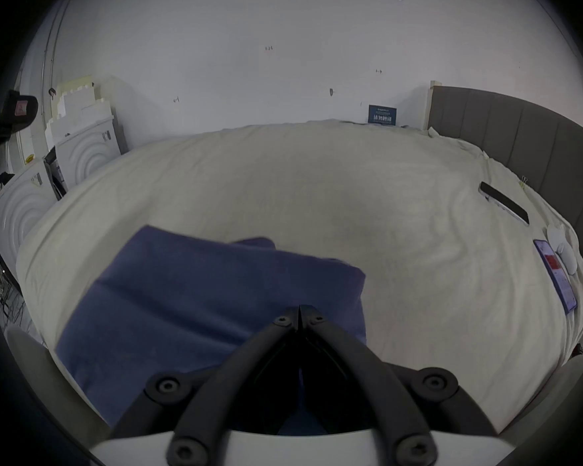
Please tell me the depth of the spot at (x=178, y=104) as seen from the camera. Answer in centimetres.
89.7cm

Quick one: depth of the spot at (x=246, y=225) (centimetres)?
22.9cm

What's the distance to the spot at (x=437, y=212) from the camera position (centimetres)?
22.2cm

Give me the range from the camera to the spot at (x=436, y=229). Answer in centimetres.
19.8cm

